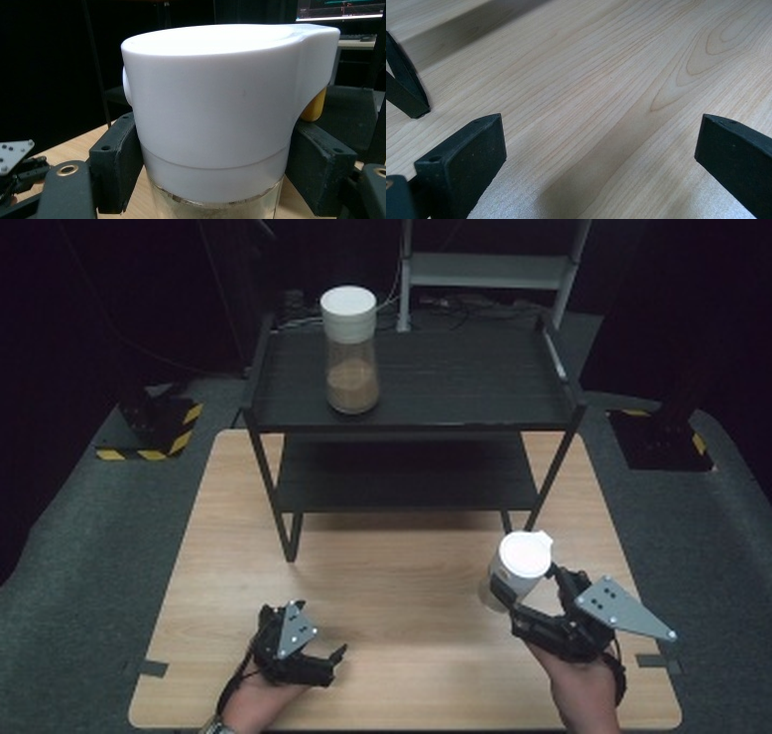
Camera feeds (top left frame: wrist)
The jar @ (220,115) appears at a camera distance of 5.8 cm.
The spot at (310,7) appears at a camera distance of 154.6 cm.
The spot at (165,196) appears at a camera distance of 7.8 cm.
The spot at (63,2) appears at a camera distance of 89.8 cm.
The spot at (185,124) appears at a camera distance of 6.1 cm.
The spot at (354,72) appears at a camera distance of 145.8 cm.
